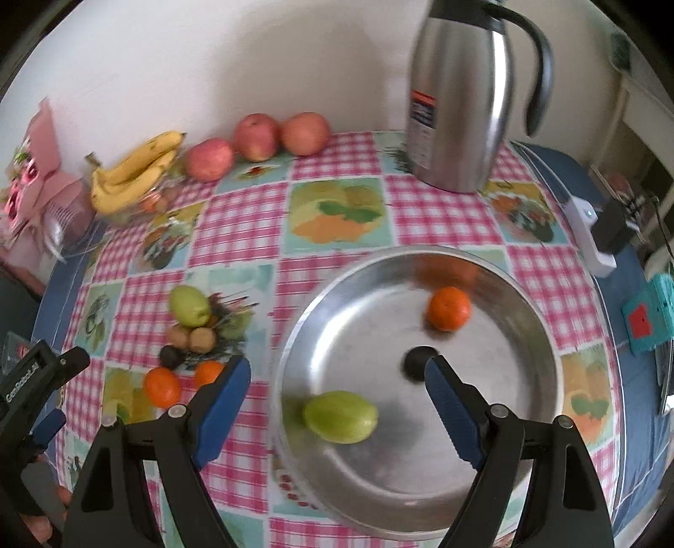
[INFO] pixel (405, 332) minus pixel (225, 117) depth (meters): -0.12
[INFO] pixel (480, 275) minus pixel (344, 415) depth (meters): 0.04
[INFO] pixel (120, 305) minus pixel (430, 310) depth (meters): 0.07
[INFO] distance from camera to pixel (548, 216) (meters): 0.25
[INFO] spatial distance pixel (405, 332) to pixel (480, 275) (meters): 0.08
